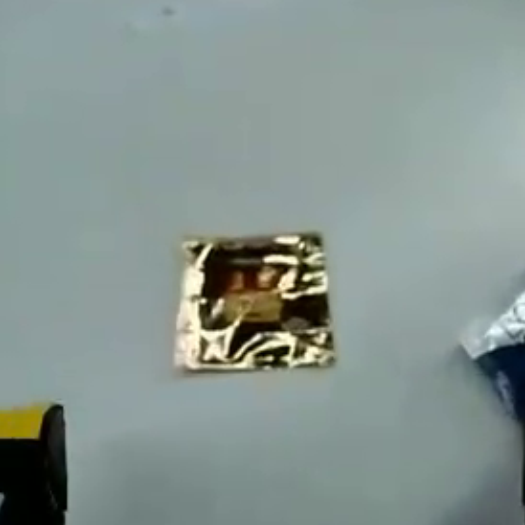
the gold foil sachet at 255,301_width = 63 millimetres.
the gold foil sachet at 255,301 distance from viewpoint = 167 millimetres.
